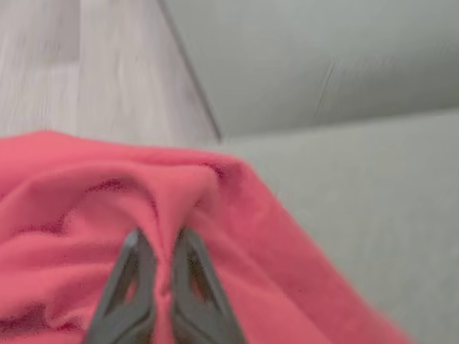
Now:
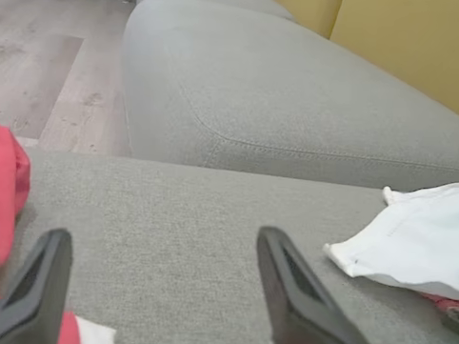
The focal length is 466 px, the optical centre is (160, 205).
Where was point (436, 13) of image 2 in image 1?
out of view
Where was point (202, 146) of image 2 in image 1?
[311, 71]
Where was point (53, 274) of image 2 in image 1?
moved
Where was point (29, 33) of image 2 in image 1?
out of view
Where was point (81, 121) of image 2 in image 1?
[115, 26]
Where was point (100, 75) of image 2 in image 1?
out of view
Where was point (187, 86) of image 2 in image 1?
out of view
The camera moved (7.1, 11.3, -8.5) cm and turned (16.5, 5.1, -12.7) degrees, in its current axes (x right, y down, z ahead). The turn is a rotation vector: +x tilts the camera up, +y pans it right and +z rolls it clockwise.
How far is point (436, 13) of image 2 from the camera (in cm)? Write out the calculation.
In image 1: out of view, so can't triangulate
Estimated depth ≈ 103.9 cm
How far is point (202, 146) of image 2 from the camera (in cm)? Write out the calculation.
In image 1: (311, 71)
Lens distortion: small
Without the rotation = (311, 71) rotated by (-16.5, -5.1, 12.7) degrees = (272, 239)
Disparity in y = 239 - 146 = 93 px
Pixels from centre = 239 - 205 = 34 px
Depth = (focal length * move down - pixels from centre * move ahead) / disparity = (466 * 11.3 - 34 * (-8.5)) / 93 = (5265.8 - (-289)) / 93 = 5554.8 / 93 = 59.7 cm
